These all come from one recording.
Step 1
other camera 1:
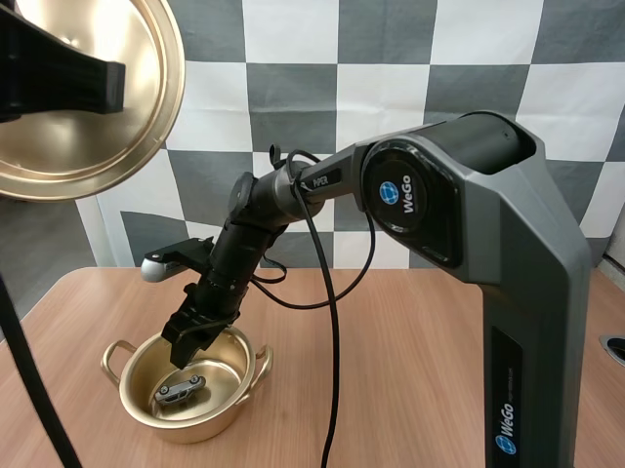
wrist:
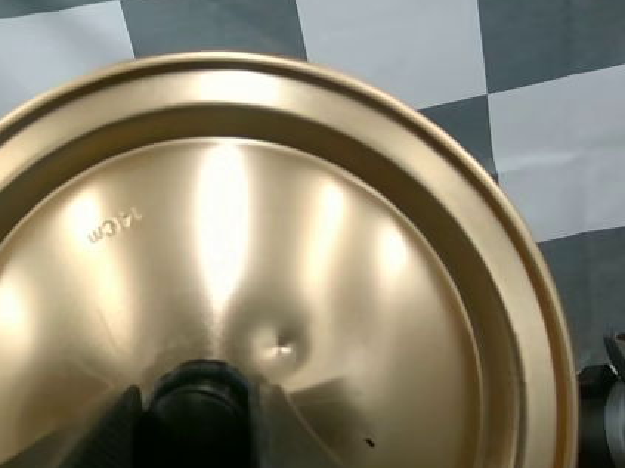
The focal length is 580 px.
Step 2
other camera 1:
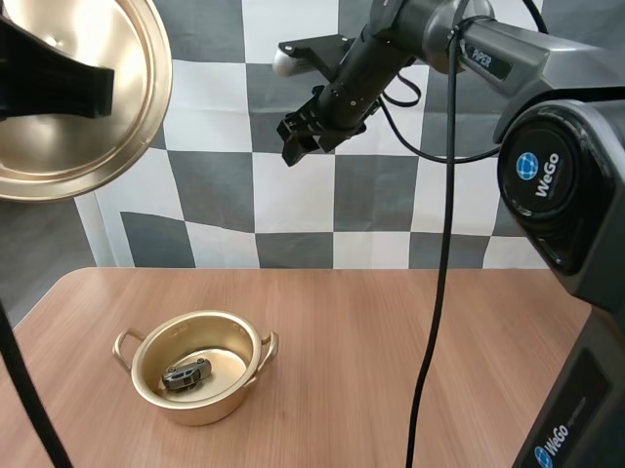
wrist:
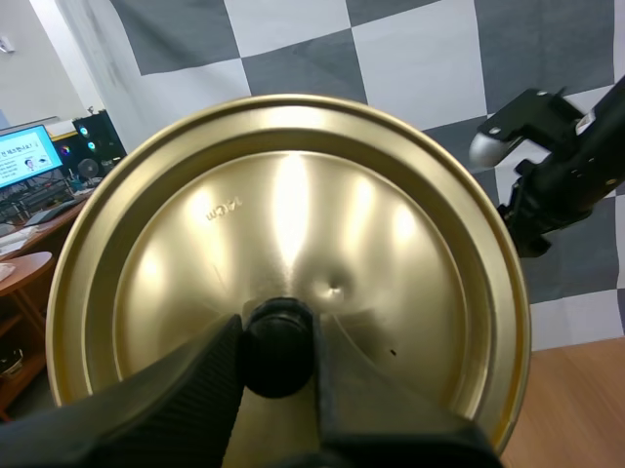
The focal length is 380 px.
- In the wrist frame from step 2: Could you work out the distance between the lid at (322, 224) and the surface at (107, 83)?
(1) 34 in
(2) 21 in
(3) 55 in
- 2
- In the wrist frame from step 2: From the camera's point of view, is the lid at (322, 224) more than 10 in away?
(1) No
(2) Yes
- 1
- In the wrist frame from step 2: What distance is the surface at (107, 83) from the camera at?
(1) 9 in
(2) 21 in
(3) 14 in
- 2
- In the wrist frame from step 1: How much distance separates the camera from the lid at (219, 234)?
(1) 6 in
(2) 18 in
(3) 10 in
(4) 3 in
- 1
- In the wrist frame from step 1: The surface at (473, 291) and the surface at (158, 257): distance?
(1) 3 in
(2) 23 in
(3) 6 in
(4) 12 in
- 1
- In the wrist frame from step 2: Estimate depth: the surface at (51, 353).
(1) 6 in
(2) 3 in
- 1
